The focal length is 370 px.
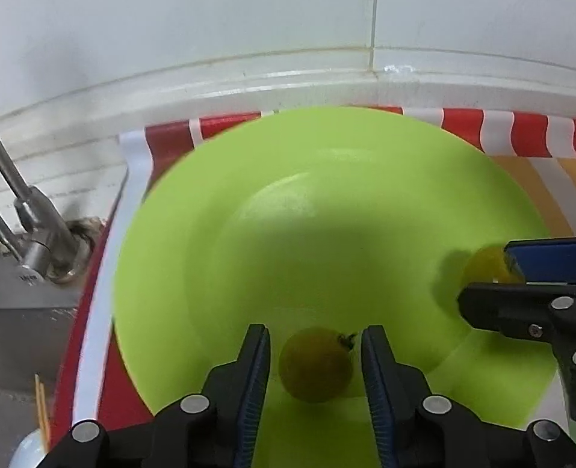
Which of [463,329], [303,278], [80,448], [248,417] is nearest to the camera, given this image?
[80,448]

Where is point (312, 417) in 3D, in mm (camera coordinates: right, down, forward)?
(8, 69, 127)

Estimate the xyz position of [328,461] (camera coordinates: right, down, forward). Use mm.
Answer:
(13, 80, 112)

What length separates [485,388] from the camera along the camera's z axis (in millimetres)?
124

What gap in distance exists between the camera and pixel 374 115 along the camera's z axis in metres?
0.224

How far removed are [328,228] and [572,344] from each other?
0.134 metres

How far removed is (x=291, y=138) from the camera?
0.221 meters

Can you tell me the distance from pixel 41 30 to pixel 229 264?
209 mm

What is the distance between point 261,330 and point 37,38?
0.247m

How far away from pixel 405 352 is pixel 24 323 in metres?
0.229

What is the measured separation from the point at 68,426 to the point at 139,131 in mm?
189

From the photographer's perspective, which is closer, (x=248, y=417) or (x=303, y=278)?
(x=248, y=417)

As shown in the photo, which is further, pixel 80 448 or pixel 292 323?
pixel 292 323

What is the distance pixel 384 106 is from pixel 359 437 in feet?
0.676

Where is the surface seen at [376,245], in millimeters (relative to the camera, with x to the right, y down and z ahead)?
(45, 6, 183)

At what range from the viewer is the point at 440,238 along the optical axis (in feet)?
0.595

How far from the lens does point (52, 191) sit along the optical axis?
0.247 m

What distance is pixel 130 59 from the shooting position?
0.214 metres

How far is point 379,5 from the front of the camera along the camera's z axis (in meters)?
0.198

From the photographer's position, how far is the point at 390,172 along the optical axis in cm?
20.8

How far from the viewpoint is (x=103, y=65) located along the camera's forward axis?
21.4cm

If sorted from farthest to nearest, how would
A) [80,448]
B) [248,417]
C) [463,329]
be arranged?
[463,329] > [248,417] > [80,448]

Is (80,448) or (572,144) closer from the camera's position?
(80,448)
